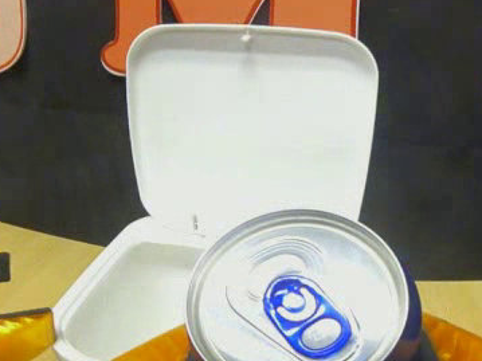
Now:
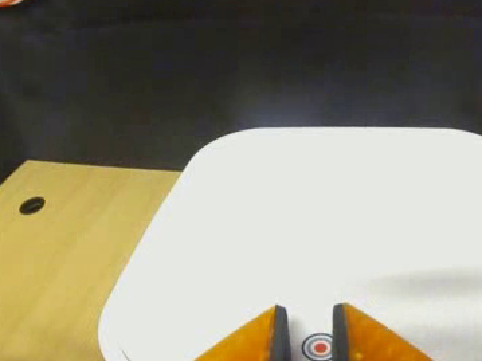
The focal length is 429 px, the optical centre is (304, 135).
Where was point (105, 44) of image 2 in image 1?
[55, 129]
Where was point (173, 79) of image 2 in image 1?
[110, 170]
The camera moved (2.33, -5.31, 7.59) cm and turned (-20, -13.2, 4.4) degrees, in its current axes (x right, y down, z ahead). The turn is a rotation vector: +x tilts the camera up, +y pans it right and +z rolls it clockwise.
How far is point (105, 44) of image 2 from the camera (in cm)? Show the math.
Match in image 1: (55, 129)
Lens distortion: too large to triangulate
Estimated depth ≈ 50.4 cm
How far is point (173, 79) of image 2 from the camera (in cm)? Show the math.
Match in image 1: (110, 170)
Lens distortion: too large to triangulate
Estimated depth ≈ 52.5 cm
